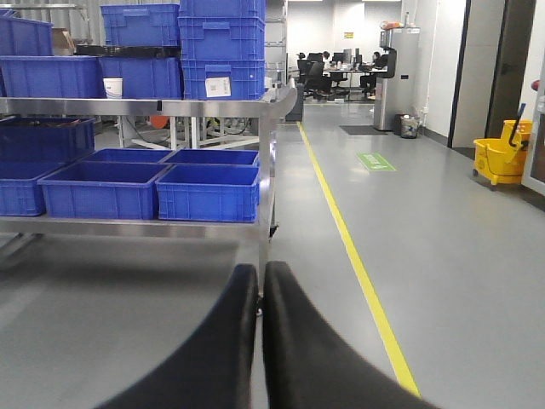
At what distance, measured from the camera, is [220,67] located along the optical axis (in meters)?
1.660

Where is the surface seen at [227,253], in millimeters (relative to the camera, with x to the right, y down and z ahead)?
(-199, 362, 2276)

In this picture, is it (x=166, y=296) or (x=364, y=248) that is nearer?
(x=166, y=296)

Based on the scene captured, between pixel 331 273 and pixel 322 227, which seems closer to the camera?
pixel 331 273

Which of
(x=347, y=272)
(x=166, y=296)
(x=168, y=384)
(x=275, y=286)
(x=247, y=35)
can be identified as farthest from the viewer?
(x=347, y=272)

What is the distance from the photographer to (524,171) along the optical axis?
319.2 cm

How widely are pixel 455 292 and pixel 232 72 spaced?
1.391 m

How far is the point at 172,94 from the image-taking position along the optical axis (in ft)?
5.531

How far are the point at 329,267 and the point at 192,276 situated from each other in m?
0.682

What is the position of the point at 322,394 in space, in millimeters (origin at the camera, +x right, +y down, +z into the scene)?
(8, 30, 61)

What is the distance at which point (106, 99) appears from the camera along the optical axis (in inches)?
61.69

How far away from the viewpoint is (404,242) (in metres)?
2.446

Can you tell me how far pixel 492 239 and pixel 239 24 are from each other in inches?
75.56

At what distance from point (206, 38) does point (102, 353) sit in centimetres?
122.1

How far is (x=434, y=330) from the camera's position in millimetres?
1674

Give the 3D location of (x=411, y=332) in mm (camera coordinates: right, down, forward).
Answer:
(569, 567, 1653)

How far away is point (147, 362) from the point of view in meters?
1.474

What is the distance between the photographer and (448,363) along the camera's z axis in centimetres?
149.2

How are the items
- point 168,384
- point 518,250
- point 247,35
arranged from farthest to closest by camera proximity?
point 518,250 > point 247,35 > point 168,384

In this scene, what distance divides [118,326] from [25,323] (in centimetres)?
37.9

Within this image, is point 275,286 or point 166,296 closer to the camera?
point 275,286

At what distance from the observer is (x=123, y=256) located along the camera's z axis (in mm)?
2243

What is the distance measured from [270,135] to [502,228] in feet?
6.303
